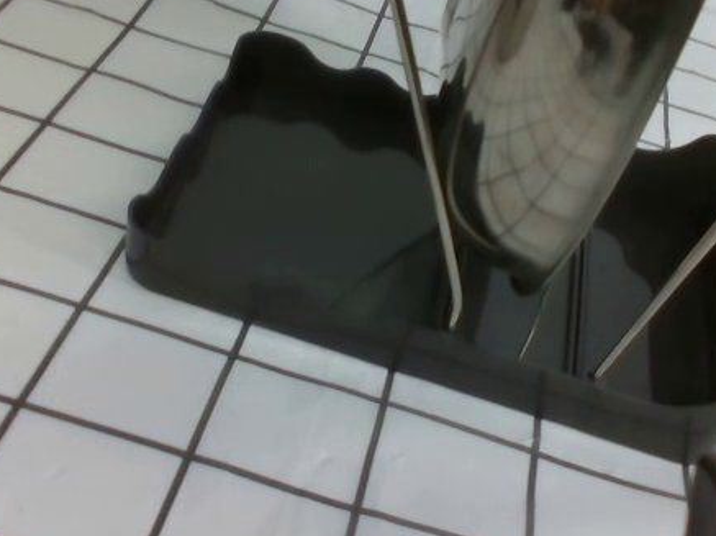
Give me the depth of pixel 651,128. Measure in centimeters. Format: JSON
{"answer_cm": 45.2}
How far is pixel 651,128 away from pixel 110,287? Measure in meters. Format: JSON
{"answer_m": 0.264}
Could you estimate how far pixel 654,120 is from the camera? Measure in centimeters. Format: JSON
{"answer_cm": 45.8}
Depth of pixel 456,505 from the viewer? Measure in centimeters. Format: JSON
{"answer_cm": 28.0}
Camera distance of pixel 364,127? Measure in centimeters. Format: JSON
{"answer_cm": 40.0}
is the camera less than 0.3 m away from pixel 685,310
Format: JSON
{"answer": false}
